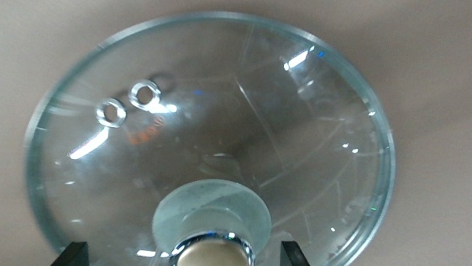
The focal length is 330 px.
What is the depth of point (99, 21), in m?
0.17
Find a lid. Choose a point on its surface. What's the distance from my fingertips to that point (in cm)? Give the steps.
Where the fingertips would meet: at (185, 249), depth ≈ 16.4 cm
Lid: at (233, 104), depth ≈ 18.9 cm
Forward = object depth - fingertip depth = 18.9 - 16.4 = 2.5 cm
Right of the fingertips ≈ 2.7 cm
Down from the fingertips ≈ -7.4 cm
Straight-line distance = sqrt(forward^2 + right^2 + down^2) = sqrt(2.5^2 + 2.7^2 + (-7.4)^2) = 8.3 cm
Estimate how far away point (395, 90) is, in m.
0.19
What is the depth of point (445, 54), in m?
0.18
